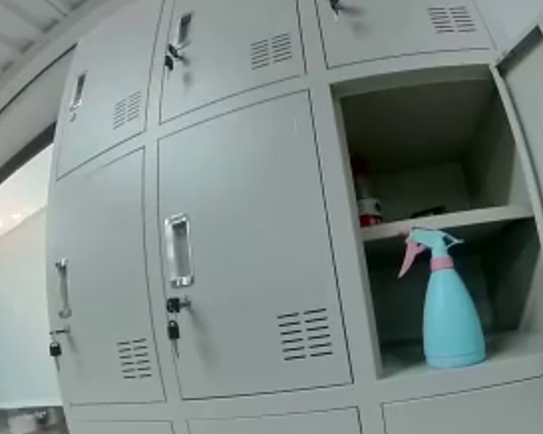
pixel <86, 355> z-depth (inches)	19.0
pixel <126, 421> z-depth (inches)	16.7
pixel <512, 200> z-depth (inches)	17.1
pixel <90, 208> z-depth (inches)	21.9
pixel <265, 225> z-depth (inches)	16.2
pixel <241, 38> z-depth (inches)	20.8
